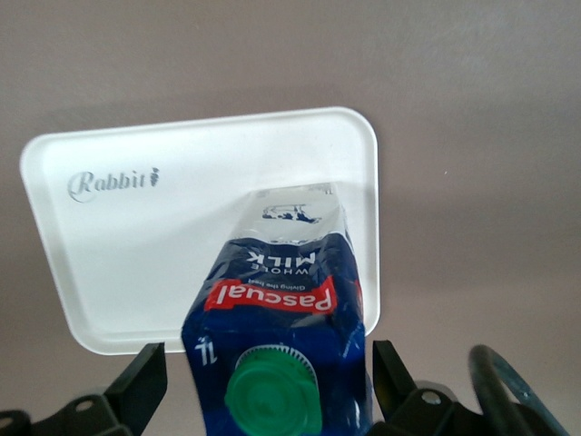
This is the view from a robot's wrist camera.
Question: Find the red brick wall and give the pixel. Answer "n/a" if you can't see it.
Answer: n/a

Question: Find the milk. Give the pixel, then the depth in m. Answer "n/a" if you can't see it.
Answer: (282,328), 0.119 m

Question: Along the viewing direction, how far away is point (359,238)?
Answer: 0.317 m.

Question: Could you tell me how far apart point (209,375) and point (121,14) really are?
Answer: 0.285 m.

